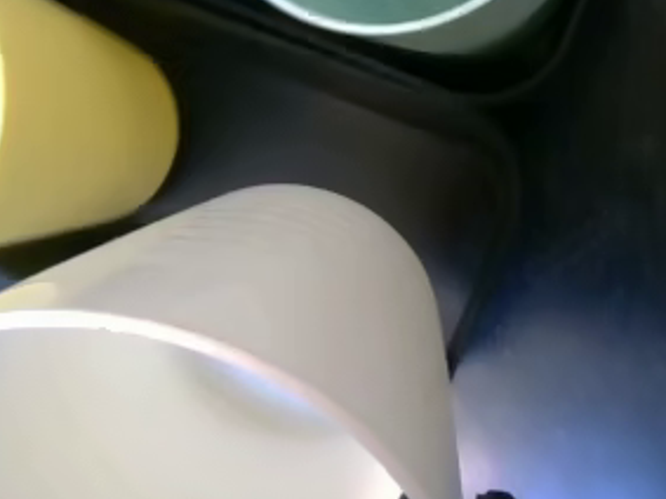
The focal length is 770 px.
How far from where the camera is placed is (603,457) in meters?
0.20

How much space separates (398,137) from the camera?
8.59 inches

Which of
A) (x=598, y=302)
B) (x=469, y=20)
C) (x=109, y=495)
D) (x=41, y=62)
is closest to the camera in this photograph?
(x=109, y=495)

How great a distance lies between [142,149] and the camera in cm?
21.9

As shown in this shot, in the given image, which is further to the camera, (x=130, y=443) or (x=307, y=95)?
(x=307, y=95)

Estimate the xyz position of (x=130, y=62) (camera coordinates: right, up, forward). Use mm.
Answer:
(-54, 51, 221)

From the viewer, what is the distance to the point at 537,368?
209 mm

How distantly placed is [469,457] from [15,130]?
0.461 ft

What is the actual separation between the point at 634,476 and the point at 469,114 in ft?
0.36

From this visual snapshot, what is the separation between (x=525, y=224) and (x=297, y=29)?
0.282 feet

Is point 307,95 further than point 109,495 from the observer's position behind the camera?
Yes

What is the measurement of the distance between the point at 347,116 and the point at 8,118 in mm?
91

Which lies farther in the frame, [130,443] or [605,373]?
[605,373]

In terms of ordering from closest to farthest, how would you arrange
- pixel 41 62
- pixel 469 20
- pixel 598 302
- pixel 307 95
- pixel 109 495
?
1. pixel 109 495
2. pixel 469 20
3. pixel 41 62
4. pixel 598 302
5. pixel 307 95

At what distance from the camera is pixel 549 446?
209mm

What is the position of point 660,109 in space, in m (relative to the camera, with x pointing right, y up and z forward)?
(0.086, 0.037, 0.192)

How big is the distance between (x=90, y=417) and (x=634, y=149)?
14.6 centimetres

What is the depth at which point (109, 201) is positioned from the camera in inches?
8.63

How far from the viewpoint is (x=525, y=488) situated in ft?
0.69

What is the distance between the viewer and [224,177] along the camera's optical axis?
23.7 cm

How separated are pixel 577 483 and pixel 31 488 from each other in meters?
0.15

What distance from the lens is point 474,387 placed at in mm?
215

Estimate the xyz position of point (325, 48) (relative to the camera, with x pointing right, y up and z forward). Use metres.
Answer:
(-0.001, 0.057, 0.223)
